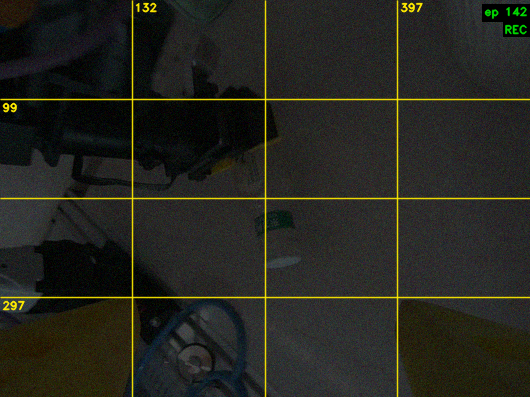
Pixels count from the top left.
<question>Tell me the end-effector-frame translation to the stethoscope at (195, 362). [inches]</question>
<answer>Left: 3.4 inches, down: 11.1 inches, forward: 7.5 inches</answer>
